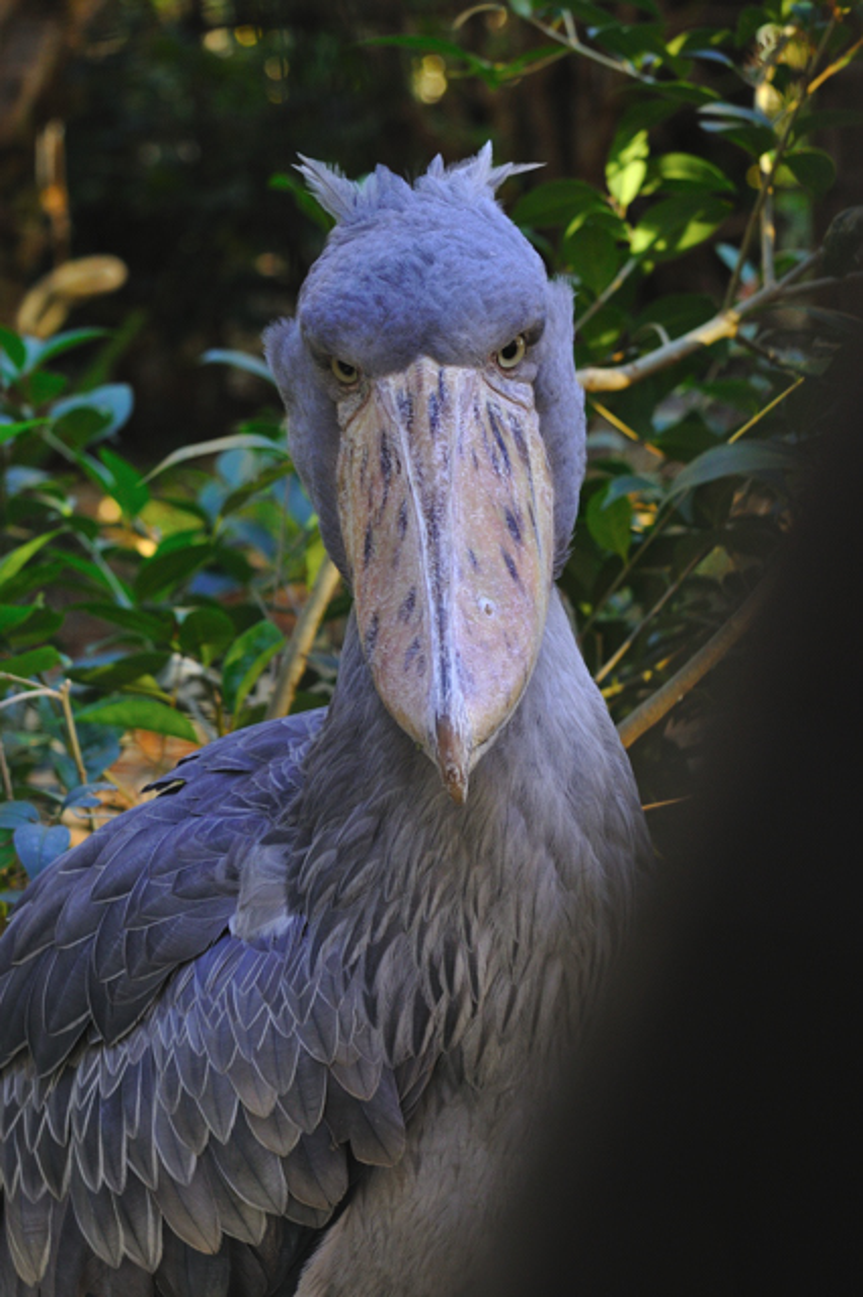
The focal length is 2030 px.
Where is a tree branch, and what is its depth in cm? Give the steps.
Position in the image: (705, 331)
Opposite edges: (584, 390), (861, 272)
Span in the image = √((861 - 584)² + (390 - 272)²) = 301 px
Actual span ≈ 18.0 cm
Distance from the camera = focal length · actual span / span in the image = 2030 · 18.0 / 301 = 121.4 cm
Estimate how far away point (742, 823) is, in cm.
50.2
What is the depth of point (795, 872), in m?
0.494
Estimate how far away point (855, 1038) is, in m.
0.494
